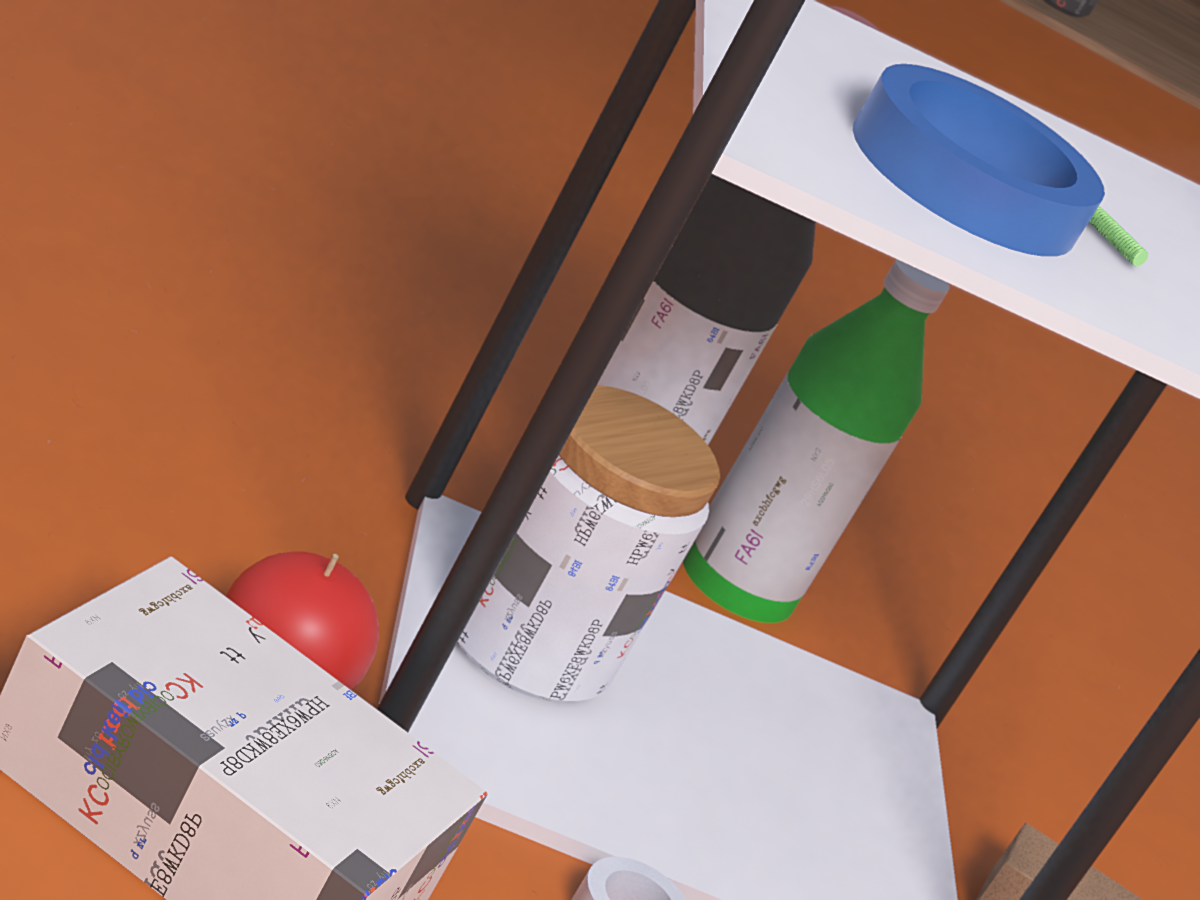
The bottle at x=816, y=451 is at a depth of 1.29 m.
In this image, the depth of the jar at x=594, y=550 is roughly 1.13 m.
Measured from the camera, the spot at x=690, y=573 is 1.34 m away.
